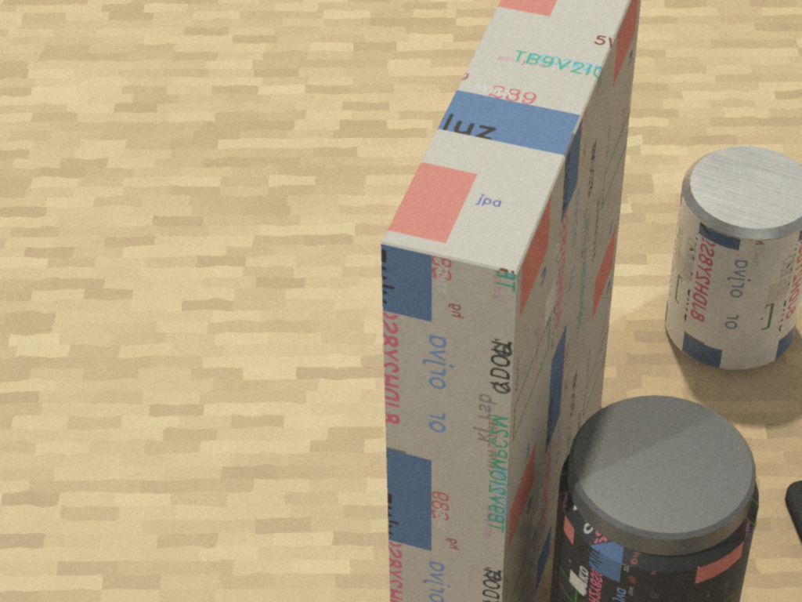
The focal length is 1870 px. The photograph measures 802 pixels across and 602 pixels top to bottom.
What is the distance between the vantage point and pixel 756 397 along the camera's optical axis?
1.046 metres

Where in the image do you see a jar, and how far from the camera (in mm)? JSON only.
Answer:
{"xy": [655, 506], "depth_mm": 804}

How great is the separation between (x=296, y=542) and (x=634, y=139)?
14.89 inches

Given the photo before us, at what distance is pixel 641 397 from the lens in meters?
0.848

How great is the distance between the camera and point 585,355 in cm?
93.4

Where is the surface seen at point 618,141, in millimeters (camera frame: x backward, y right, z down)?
(-877, 102, -75)

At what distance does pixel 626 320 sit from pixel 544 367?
0.284 meters

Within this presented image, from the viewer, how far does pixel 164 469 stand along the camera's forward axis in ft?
3.328

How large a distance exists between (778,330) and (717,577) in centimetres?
25.6

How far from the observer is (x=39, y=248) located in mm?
1136

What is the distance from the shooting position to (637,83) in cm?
124.0

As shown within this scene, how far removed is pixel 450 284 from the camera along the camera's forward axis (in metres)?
0.714

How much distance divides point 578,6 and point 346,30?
1.605 ft

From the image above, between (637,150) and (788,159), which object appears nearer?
(788,159)

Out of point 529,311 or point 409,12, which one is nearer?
point 529,311

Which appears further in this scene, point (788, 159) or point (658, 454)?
point (788, 159)

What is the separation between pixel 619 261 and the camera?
1.123 metres

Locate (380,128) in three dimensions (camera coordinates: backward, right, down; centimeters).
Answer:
(-121.1, -1.3, -11.1)
